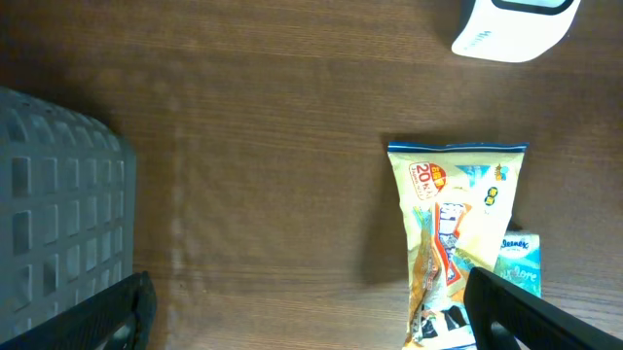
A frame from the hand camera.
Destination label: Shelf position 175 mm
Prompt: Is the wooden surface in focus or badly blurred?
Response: In focus

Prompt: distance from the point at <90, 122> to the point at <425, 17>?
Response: It comes to 37cm.

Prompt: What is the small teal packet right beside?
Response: The teal packet is right next to the pale yellow bag with colourful printing.

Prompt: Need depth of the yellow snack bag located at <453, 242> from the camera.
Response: It's about 32cm away.

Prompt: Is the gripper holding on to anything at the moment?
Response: No, its jaws are apart

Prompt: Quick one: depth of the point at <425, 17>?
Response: The depth is 35cm.

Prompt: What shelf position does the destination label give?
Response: 175 mm

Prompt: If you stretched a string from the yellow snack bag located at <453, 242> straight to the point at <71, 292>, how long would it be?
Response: I'd say 35cm.

